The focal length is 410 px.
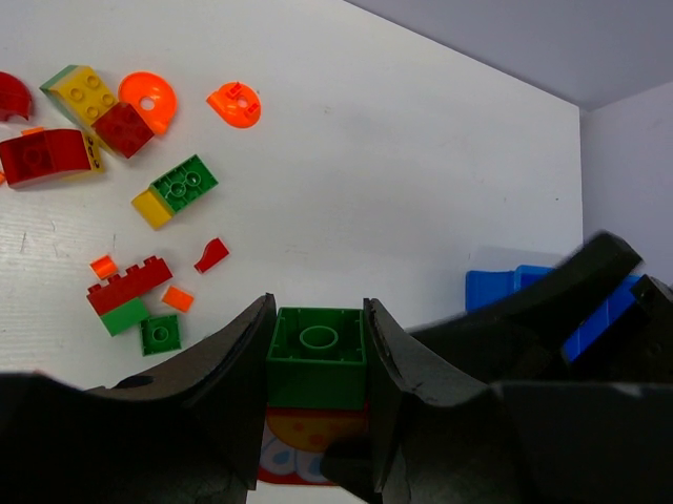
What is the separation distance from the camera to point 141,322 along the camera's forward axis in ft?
1.13

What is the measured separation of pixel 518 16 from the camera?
523 mm

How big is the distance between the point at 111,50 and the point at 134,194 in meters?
0.13

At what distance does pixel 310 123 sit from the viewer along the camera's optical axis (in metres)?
0.46

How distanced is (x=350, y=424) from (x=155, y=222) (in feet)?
0.96

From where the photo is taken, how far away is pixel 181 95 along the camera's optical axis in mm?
392

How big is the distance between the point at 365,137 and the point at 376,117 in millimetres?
34

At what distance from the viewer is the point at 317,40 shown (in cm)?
47.3

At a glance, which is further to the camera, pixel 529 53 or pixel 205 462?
pixel 529 53

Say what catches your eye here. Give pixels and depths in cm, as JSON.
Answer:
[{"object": "green brick", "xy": [317, 356], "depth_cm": 13.1}]

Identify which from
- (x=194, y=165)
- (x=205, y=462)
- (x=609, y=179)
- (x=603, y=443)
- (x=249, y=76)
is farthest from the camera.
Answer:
(x=609, y=179)

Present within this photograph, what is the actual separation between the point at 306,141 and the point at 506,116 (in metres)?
0.36

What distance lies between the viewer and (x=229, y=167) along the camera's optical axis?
1.351ft

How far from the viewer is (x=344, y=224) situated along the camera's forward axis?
0.47 meters

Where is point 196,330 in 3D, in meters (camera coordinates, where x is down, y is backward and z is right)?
(0.071, -0.385, -0.130)

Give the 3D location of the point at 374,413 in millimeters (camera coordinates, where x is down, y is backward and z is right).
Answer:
(39, -102, 10)

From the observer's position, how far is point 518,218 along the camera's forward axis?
633mm

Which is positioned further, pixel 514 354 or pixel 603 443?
pixel 514 354
